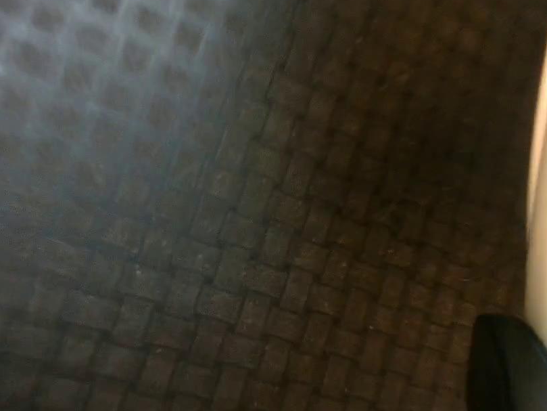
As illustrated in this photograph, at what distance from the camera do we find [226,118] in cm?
16.1

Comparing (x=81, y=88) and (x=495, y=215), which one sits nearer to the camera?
(x=81, y=88)

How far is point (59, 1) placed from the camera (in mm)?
142

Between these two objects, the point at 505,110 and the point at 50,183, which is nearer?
the point at 50,183

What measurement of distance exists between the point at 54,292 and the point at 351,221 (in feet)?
0.272

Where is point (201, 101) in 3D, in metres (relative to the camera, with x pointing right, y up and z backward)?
(-0.018, 0.027, -0.158)

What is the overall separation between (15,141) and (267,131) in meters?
0.062

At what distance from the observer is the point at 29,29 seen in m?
0.140

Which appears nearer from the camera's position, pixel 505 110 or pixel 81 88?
pixel 81 88

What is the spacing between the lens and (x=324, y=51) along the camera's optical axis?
0.172 meters

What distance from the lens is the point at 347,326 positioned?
0.180m

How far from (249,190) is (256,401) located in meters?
0.059

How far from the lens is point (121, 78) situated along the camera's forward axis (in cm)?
14.9

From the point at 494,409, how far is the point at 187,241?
0.089 metres

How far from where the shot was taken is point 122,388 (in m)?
0.155

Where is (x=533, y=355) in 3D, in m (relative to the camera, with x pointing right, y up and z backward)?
(0.042, -0.024, -0.098)

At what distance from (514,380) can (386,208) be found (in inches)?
3.75

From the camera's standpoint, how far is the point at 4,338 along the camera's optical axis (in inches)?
5.64

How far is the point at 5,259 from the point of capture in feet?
0.467

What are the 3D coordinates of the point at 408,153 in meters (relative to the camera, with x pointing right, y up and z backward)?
(0.041, 0.016, -0.186)

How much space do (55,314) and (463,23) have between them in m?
0.145
